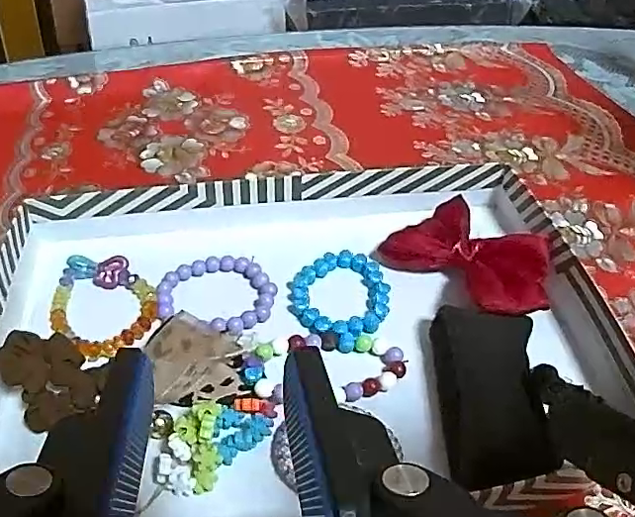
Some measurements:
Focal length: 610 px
Input: Along the viewing direction, how far away is the spot at (427, 360)?
Output: 32.1 centimeters
Input: What's the length of the vector from the spot at (363, 478) to the spot at (502, 410)?
Output: 19.6 centimeters
Input: Depth reading at the spot at (505, 72)?
Output: 60.5 centimeters
Input: How much further from the camera does the spot at (261, 59) appear to be than the spot at (502, 410)?
Output: 32.8 centimeters
Input: If you stretched a string from the spot at (443, 329) straight to the spot at (427, 360), how long would it be?
Output: 2.5 centimeters
